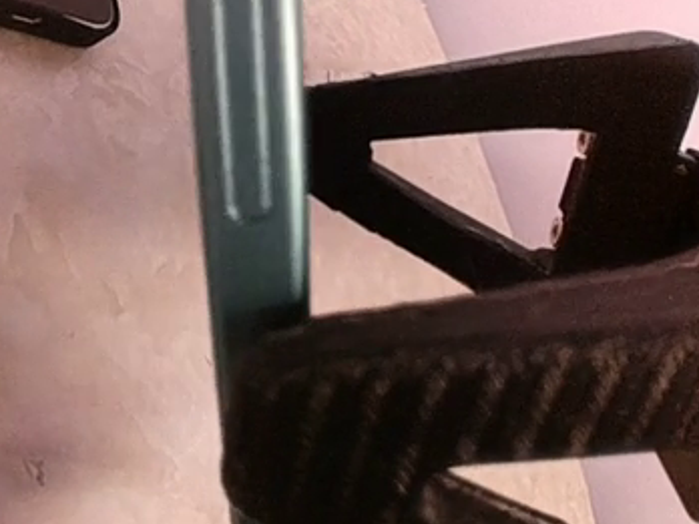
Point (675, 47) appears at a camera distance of 11.6 centimetres.
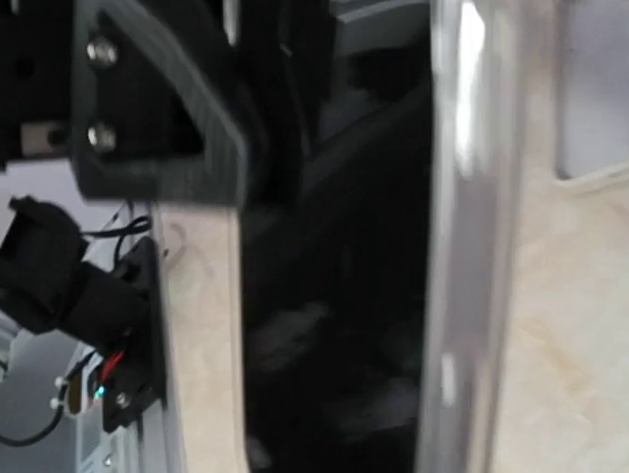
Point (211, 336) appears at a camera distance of 49.9 centimetres.
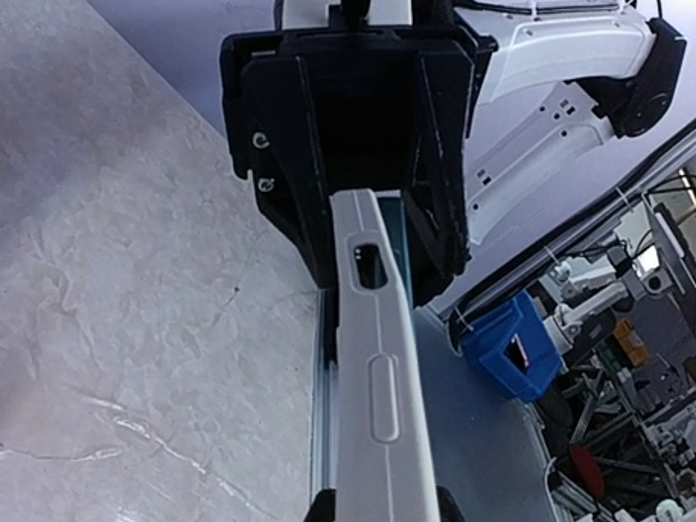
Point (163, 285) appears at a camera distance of 37.6 centimetres.
